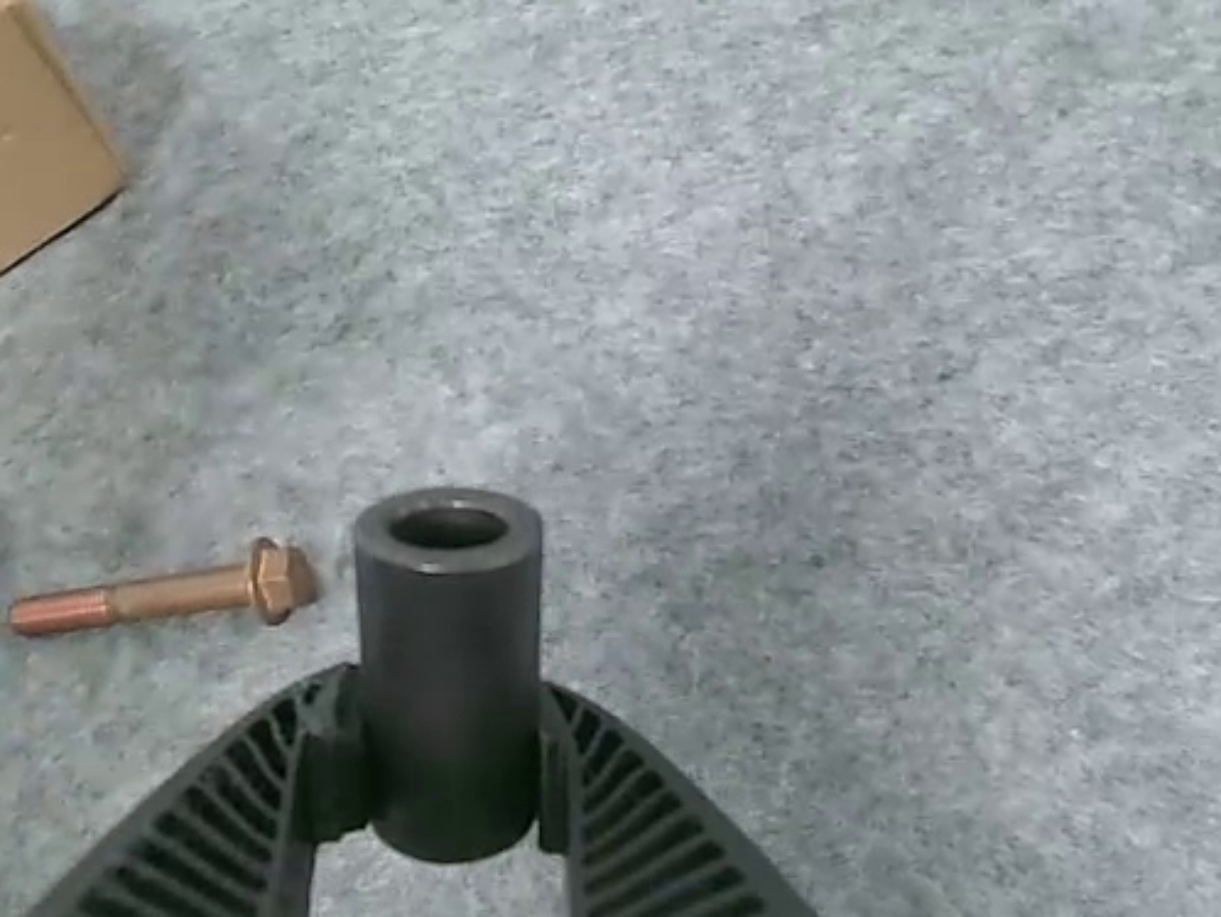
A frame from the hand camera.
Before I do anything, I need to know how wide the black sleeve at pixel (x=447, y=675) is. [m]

Approx. 0.019 m.

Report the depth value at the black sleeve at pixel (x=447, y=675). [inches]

Approx. 4.4 in.

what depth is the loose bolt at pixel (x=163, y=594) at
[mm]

Approx. 260 mm.

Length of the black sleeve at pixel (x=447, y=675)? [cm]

Approx. 4.2 cm.

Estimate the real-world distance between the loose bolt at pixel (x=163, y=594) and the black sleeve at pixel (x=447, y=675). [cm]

Approx. 16.6 cm.

